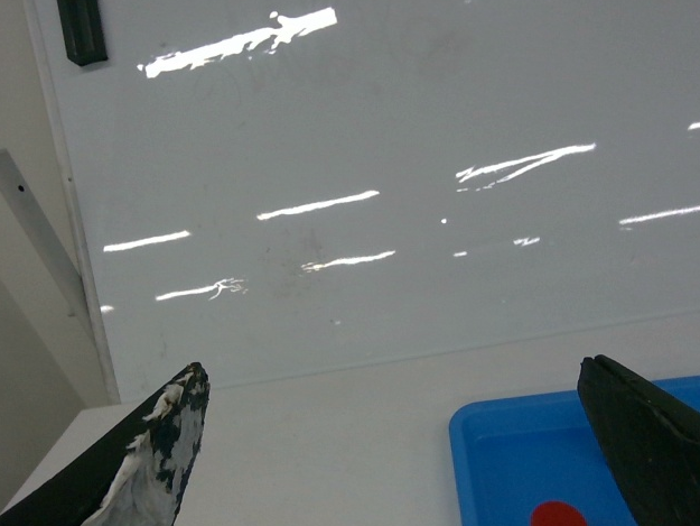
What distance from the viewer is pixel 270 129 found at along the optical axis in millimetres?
647

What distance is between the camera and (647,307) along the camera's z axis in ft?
1.933

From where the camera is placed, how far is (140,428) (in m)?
0.076

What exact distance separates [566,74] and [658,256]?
269mm

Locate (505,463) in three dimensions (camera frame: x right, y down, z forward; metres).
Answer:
(0.152, 0.197, 0.433)

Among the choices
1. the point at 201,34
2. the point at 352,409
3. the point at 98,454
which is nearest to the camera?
the point at 98,454

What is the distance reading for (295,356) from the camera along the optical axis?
26.04 inches

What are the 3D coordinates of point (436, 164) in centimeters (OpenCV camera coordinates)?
(11.8, -13.5, 61.8)

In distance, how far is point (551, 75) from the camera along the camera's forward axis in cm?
58.8

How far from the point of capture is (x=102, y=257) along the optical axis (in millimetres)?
695

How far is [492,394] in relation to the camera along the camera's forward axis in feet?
1.715

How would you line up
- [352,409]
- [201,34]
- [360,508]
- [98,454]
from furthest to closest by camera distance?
[201,34] > [352,409] > [360,508] > [98,454]

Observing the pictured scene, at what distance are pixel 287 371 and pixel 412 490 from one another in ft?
0.916

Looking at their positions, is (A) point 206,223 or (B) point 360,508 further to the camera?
(A) point 206,223

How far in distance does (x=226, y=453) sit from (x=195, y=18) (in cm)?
59.3

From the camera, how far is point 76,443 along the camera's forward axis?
0.617m

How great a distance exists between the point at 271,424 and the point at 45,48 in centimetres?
64.1

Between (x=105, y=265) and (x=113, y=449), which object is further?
(x=105, y=265)

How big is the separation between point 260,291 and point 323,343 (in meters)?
0.120

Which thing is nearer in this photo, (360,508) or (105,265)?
(360,508)

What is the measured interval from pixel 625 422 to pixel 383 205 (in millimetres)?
558

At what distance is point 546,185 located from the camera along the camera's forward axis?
0.601m

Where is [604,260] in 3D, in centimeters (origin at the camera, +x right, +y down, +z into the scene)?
(34.1, -0.3, 59.8)
